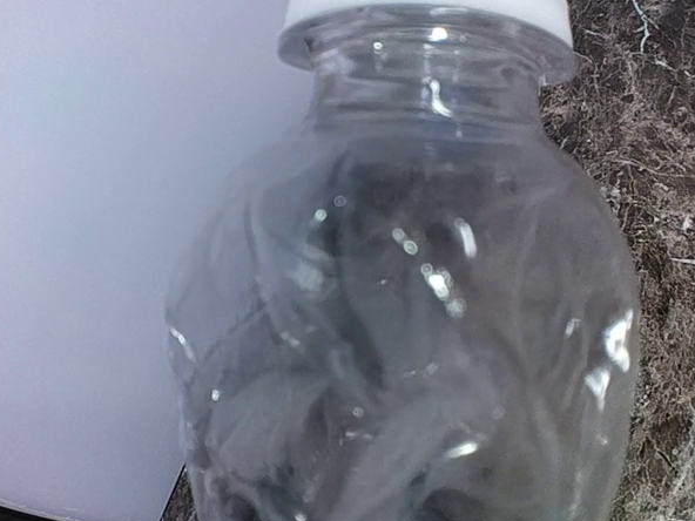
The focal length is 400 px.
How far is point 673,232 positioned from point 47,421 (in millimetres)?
775

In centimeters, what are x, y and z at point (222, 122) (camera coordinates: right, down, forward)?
(-18.9, -21.0, 56.7)

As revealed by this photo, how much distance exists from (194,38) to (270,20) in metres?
0.145

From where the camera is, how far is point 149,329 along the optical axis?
53.2 cm

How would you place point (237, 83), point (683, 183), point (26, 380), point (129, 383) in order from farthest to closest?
point (237, 83)
point (129, 383)
point (26, 380)
point (683, 183)

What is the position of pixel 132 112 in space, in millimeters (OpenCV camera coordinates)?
(-295, -206, 475)

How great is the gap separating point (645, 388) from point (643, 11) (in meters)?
0.502

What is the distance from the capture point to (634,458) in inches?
8.77

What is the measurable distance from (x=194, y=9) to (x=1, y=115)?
321mm

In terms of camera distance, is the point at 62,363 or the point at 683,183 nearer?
the point at 683,183

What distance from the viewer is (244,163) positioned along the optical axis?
23.72 inches

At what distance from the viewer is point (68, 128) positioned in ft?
1.378

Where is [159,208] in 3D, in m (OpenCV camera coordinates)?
(-0.265, -0.074, 0.522)

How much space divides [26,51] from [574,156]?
26.82 inches

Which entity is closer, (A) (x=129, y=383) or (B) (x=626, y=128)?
(B) (x=626, y=128)

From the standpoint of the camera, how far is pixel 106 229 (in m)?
0.475

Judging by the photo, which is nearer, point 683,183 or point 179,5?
point 683,183

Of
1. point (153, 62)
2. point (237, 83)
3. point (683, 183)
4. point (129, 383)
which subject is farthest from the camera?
point (237, 83)

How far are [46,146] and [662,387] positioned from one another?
697 millimetres

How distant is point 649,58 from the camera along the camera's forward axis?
352 millimetres

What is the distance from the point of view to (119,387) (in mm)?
506

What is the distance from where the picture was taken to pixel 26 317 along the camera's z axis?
0.409 metres

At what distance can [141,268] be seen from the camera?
0.515m
